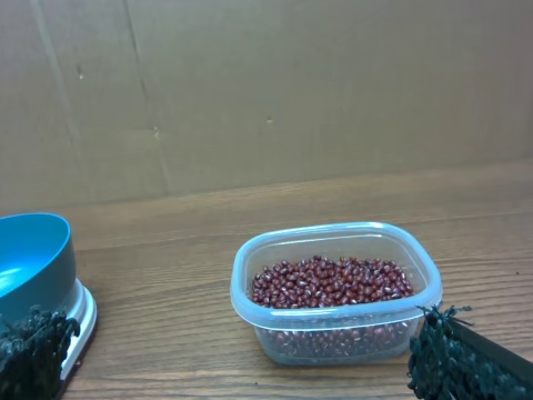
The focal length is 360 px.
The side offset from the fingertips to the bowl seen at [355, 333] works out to 0.077 meters to the right.
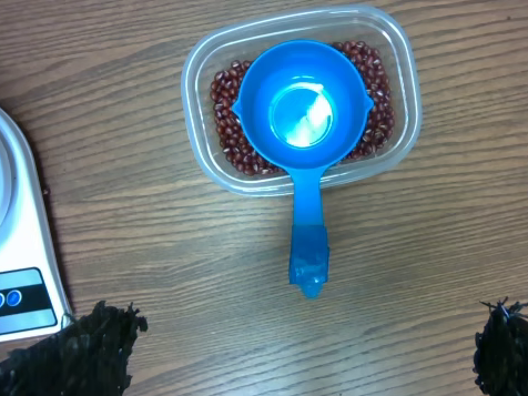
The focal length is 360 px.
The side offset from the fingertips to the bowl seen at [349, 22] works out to 0.025 meters to the right.
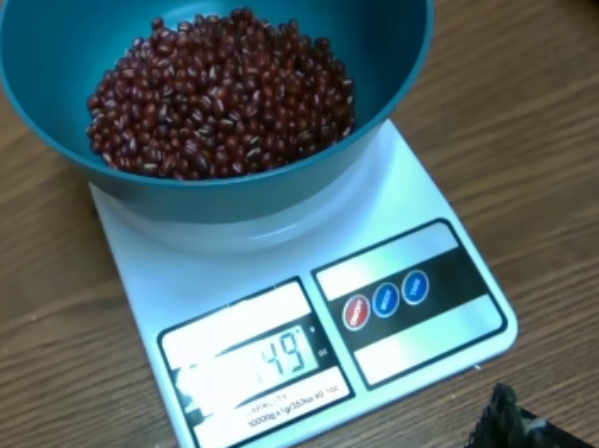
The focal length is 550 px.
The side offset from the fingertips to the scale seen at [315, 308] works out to 0.041 meters to the right.
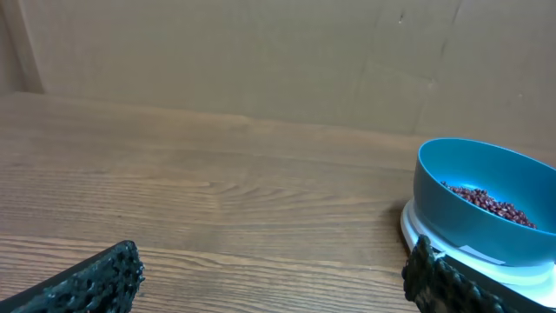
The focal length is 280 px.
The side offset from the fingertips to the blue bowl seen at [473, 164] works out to 0.253 meters to the right.
